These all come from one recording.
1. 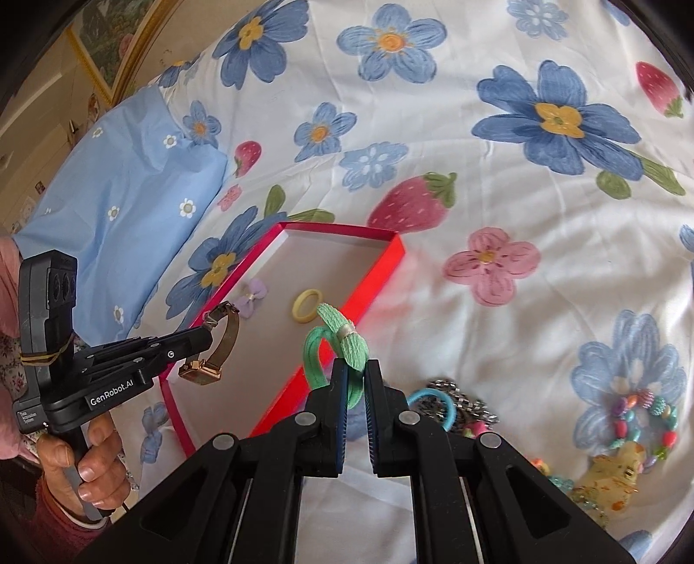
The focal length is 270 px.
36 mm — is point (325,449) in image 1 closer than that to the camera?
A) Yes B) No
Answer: B)
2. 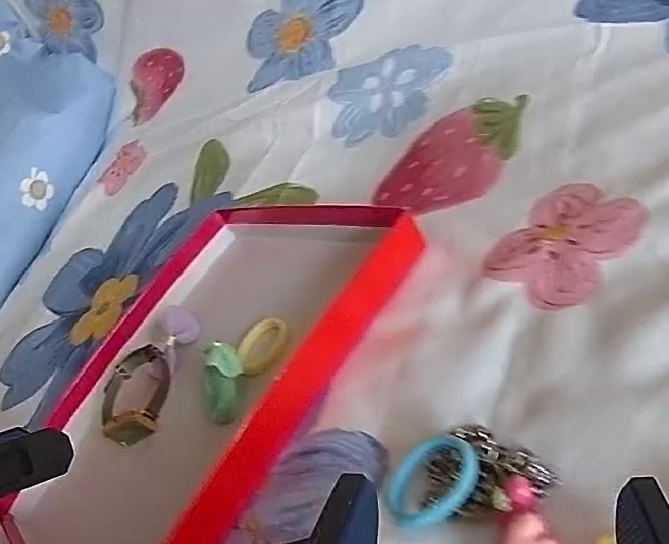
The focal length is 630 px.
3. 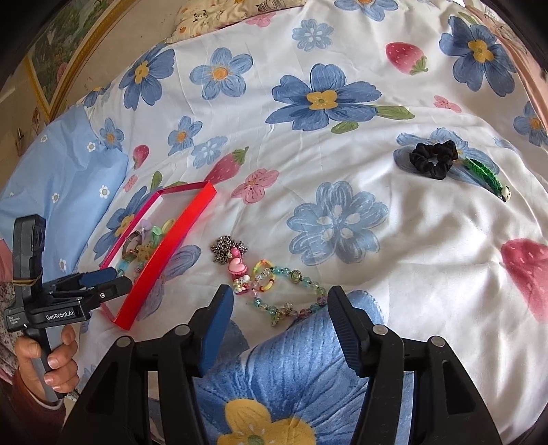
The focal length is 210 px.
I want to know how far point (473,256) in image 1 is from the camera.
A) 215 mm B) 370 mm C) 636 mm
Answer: A)
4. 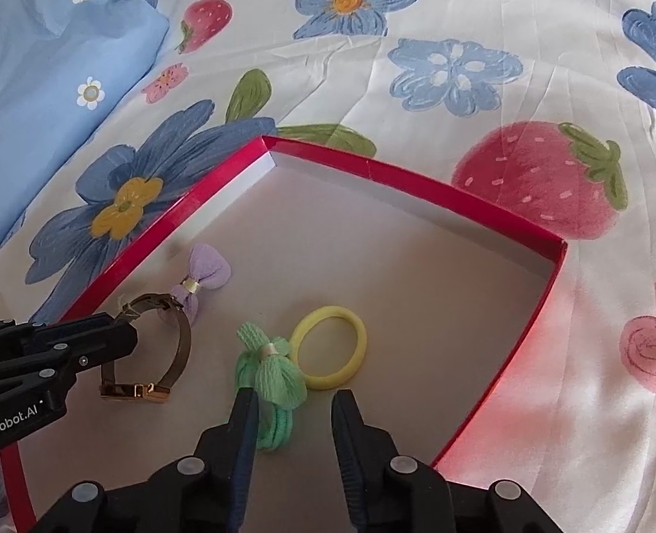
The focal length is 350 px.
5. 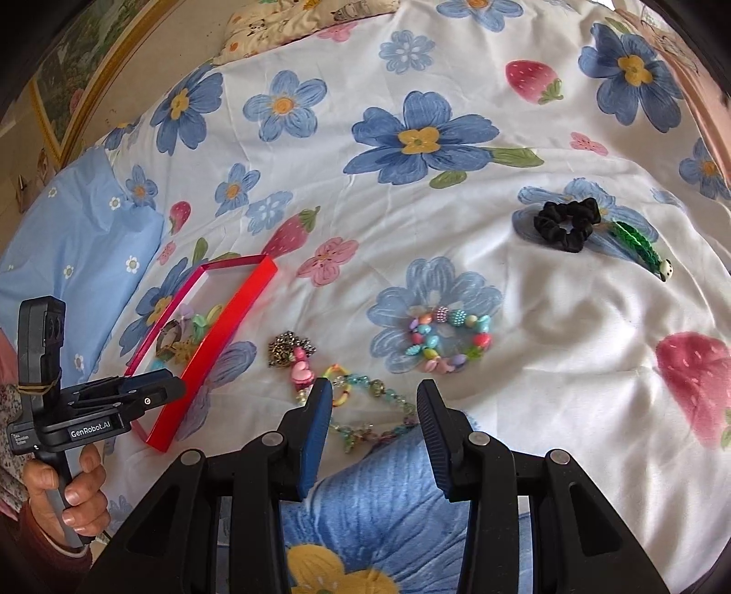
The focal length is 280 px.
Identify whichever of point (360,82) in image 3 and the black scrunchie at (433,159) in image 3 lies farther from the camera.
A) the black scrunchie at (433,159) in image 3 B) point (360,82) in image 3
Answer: B)
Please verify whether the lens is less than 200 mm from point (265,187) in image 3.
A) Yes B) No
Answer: B)
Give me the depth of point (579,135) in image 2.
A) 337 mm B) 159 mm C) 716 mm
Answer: A)
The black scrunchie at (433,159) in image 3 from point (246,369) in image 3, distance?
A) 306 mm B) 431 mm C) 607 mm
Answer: A)
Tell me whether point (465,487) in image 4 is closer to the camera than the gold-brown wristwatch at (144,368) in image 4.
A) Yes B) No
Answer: A)
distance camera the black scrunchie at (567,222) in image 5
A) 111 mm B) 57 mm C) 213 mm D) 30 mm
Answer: C)
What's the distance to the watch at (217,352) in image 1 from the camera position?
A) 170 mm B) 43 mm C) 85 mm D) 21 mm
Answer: A)
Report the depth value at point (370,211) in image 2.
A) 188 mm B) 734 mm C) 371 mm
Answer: C)
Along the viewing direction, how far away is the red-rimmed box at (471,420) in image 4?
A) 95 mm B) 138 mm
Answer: A)
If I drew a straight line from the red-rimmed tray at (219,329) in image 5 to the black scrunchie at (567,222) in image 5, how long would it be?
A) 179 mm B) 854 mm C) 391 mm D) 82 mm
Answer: C)
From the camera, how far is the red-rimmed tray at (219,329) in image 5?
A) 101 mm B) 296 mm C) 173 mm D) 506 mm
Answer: B)
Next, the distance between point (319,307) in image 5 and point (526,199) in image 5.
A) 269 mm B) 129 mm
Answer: A)
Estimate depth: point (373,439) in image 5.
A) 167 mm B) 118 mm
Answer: A)
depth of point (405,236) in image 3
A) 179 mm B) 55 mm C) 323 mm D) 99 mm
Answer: A)
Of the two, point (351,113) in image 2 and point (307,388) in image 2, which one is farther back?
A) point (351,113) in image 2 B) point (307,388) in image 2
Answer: A)
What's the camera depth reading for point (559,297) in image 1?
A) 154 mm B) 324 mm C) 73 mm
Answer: A)
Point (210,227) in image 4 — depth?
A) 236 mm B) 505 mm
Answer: A)
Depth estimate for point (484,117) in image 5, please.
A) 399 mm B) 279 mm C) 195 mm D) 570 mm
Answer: A)
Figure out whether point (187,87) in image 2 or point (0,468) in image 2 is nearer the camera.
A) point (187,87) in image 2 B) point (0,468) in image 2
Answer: B)
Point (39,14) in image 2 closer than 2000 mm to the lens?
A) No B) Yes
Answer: B)
